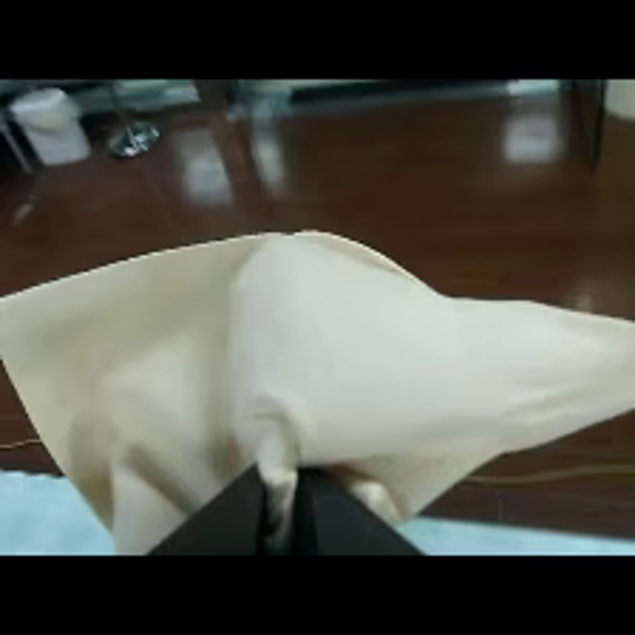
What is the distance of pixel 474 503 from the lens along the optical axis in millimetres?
685

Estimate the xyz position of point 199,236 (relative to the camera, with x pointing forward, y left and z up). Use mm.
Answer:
(1129, 132, 202)

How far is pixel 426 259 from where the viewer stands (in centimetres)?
96.5

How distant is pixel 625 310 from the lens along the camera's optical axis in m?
0.83

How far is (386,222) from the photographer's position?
104.1 cm

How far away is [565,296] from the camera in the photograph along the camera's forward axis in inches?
34.04

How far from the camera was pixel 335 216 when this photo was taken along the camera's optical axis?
42.46 inches

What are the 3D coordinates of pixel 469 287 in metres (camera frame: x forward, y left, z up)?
(0.910, -0.271, 0.091)

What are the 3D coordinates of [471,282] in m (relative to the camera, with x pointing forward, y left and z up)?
(0.916, -0.277, 0.100)

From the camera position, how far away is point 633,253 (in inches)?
35.09

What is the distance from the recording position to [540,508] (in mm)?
668

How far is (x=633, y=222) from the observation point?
926 millimetres
